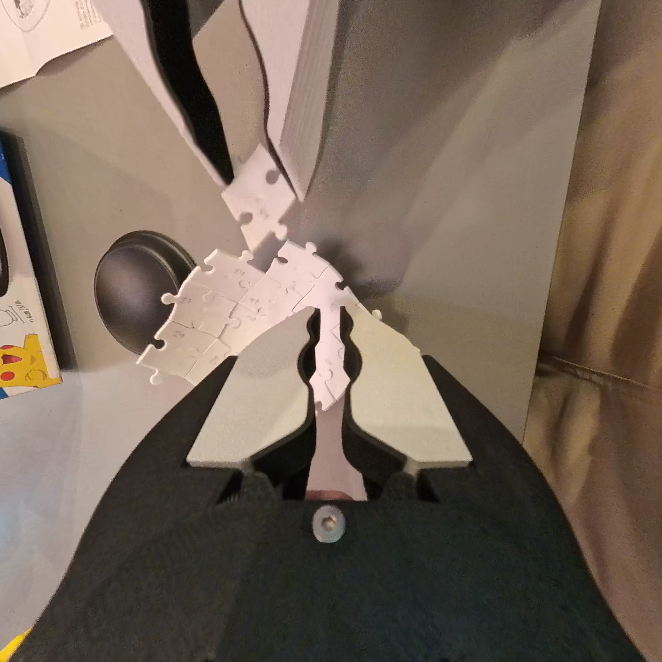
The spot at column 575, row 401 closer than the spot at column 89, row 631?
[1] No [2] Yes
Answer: [1]
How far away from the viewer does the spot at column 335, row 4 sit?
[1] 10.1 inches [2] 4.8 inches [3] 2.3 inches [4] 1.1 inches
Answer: [3]
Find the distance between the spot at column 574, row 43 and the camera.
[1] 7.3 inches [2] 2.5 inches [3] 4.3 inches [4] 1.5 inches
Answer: [3]
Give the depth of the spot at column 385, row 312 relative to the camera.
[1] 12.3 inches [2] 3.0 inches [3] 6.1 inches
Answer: [3]
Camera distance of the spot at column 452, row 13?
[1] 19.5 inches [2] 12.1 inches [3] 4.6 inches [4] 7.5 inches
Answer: [3]
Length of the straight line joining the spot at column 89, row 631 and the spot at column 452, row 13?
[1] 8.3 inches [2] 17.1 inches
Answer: [1]
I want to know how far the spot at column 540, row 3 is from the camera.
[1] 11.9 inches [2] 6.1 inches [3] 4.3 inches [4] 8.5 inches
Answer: [3]
